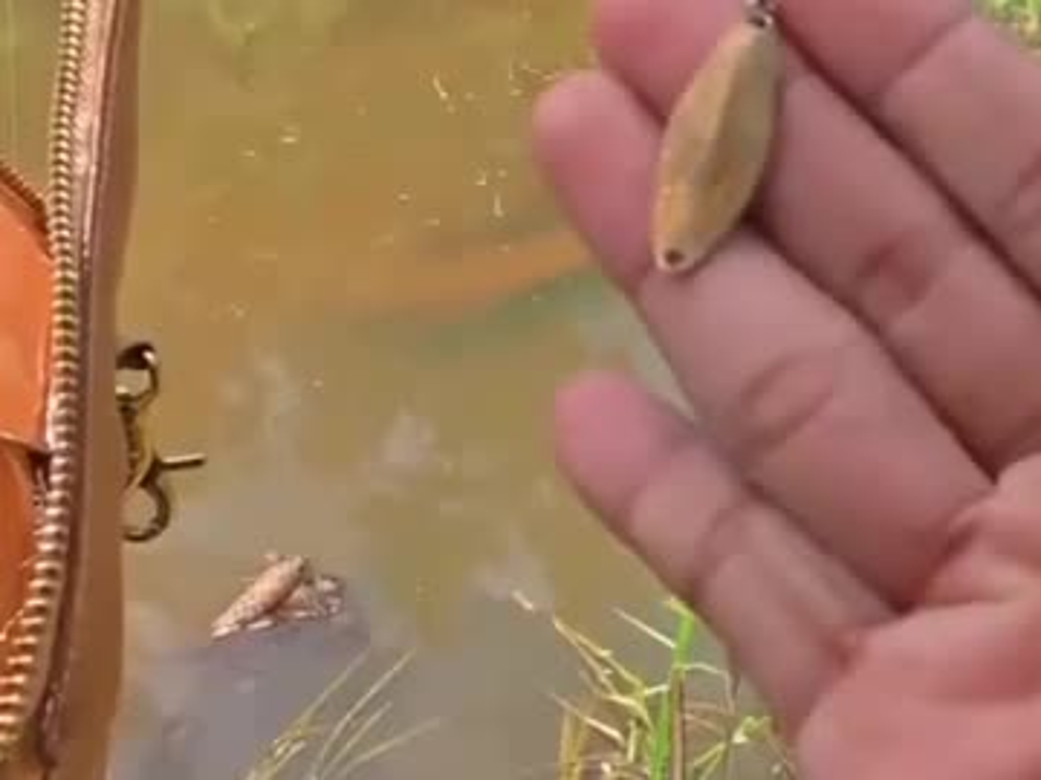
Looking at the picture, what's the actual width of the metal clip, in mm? 15 millimeters
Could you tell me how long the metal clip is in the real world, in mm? 36 millimeters
